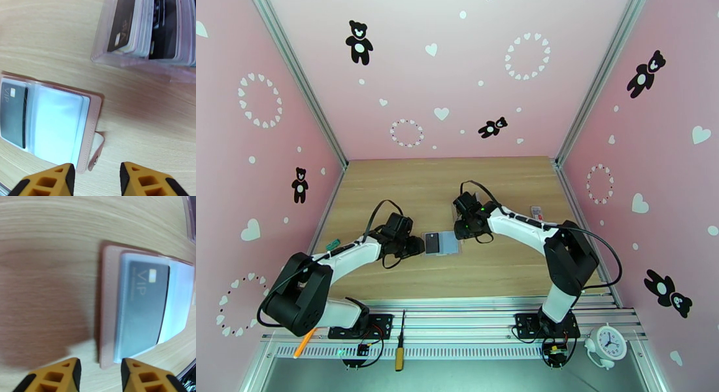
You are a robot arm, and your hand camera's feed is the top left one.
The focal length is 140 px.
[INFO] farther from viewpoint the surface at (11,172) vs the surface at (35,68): surface at (11,172)
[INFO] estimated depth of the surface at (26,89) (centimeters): 14.9
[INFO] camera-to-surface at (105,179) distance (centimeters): 15.8
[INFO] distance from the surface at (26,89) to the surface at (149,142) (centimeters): 16.1
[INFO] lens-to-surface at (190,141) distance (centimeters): 13.8
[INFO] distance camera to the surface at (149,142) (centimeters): 14.6
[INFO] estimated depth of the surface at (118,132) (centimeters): 15.0
